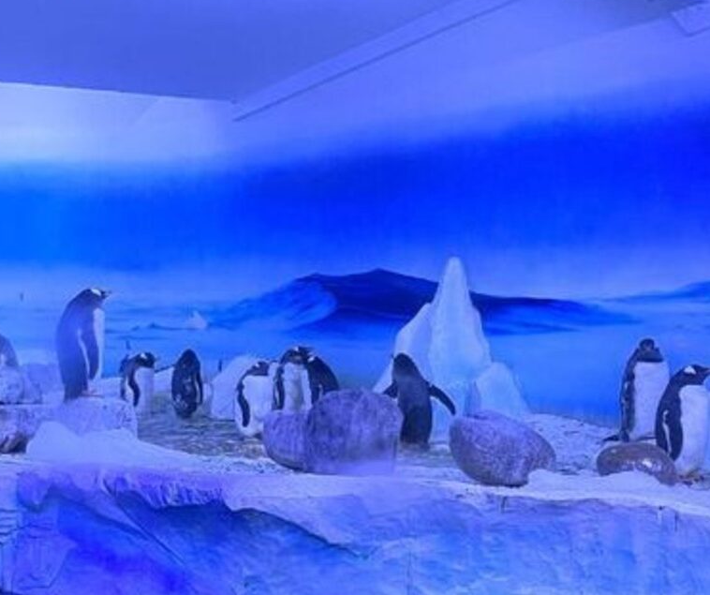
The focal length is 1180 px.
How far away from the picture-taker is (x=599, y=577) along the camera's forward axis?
456cm

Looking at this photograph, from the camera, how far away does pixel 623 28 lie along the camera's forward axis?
18.1ft

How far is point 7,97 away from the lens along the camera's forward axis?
26.7 ft

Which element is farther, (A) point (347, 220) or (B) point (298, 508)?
(A) point (347, 220)

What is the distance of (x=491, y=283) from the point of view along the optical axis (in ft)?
19.9

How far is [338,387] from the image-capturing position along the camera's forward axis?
6864 millimetres

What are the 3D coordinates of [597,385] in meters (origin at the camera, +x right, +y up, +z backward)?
(1.16, -0.42, -5.61)

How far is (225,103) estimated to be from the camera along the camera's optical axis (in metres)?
7.74

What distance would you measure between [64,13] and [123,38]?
0.51 metres

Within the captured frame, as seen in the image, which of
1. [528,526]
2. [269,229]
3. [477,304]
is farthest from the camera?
[269,229]

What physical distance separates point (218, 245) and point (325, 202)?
98 cm

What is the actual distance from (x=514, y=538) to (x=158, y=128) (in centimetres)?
439

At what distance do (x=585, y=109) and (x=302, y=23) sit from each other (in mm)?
1606

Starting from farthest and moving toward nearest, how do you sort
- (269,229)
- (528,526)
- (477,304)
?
(269,229) > (477,304) > (528,526)

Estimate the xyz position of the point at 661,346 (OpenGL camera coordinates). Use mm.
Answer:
(1391, -221, -5308)

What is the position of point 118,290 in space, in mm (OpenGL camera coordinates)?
(-1609, 44, -8062)

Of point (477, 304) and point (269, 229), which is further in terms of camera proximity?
point (269, 229)

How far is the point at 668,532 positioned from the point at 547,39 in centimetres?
261

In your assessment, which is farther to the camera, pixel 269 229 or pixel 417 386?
pixel 269 229

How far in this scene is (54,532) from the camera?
5.44 metres

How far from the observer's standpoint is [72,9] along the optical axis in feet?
19.8

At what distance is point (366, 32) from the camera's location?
6.55m

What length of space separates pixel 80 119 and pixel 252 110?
1388 mm
